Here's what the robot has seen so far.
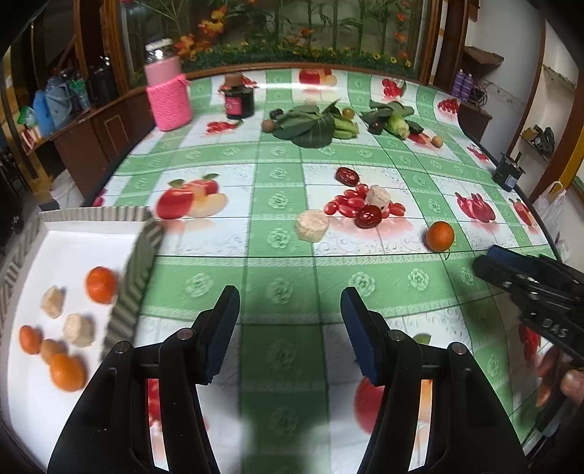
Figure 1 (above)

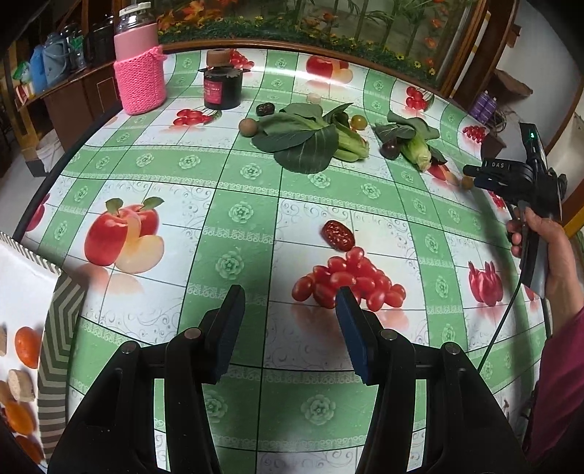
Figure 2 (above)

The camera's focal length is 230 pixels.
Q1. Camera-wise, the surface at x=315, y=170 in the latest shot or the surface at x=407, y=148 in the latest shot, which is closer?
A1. The nearer one is the surface at x=315, y=170 in the latest shot.

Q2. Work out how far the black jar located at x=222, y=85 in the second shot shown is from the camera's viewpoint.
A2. I'd say 24.3 cm.

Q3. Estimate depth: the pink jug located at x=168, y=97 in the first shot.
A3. 30.3 cm from the camera.

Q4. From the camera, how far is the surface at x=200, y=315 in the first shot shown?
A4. Roughly 9.0 cm.

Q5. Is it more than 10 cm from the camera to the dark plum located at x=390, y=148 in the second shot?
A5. Yes.

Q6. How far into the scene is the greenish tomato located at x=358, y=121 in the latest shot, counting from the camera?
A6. Depth: 29.3 cm.

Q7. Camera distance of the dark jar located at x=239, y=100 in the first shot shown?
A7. I'd say 34.2 cm.

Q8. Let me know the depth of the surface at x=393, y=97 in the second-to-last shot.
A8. I'd estimate 44.6 cm.

